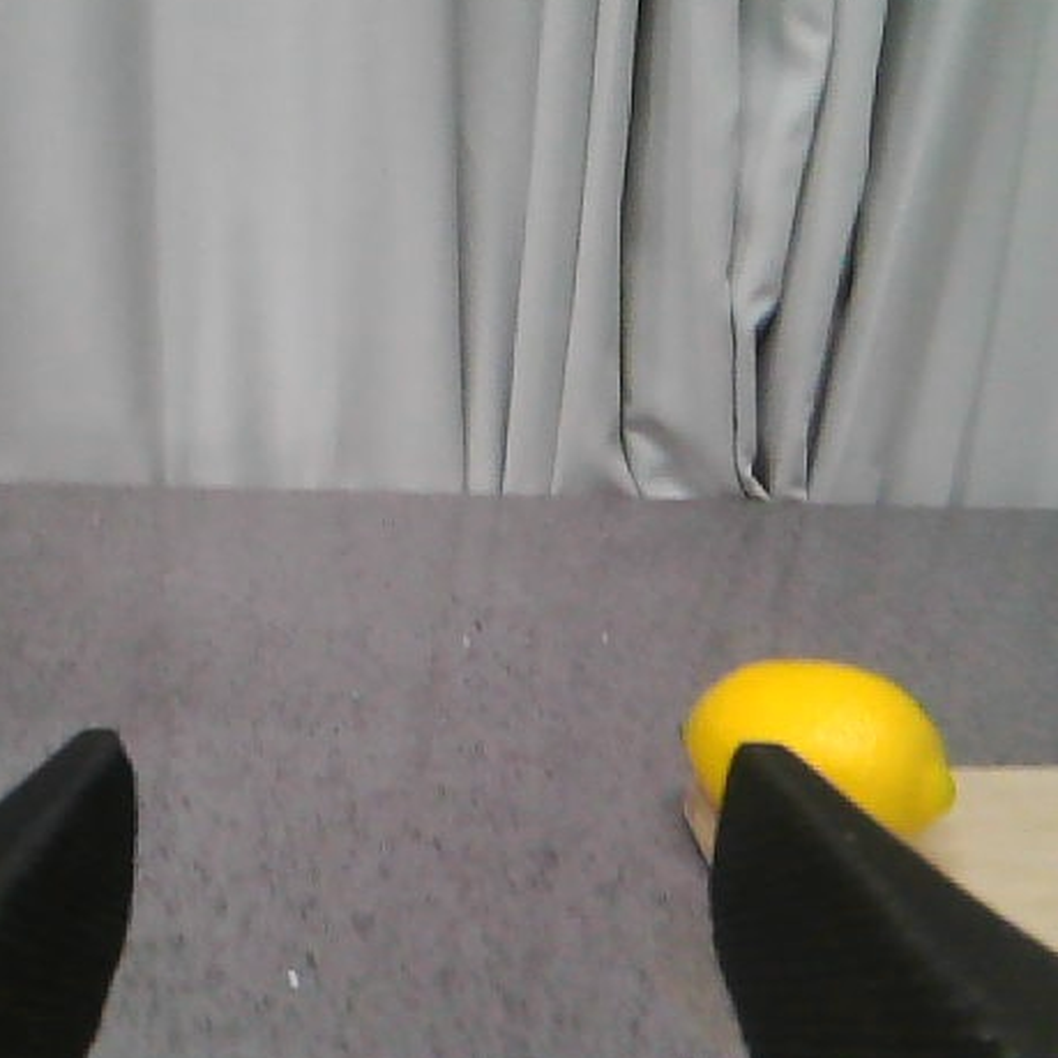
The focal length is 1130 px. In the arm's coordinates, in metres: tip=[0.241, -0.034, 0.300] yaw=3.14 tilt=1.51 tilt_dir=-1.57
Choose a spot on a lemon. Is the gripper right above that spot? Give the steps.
Lemon: at (840, 715)
Going straight down, the gripper lands: below the picture
Gap right in the picture ≈ 0.142 m
Gap up in the picture ≈ 0.220 m
Picture right, in the arm's axes = (cos(yaw), sin(yaw)) = (cos(3.14), sin(3.14)) = (-1.000, 0.002)
Picture up, in the arm's axes = (-sin(yaw), cos(yaw)) = (-0.002, -1.000)
Move = gap right · picture right + gap up · picture up = 0.142 · (-1.000, 0.002) + 0.220 · (-0.002, -1.000) = (-0.142, -0.220) m
Target = tip + move = (0.241, -0.034) + (-0.142, -0.220) = (0.099, -0.254) m
Length of the move = √((-0.142)² + (-0.220)²) = 0.262 m
Lined up (within 0.02 m)? 0.262 ≥ 0.02, so no
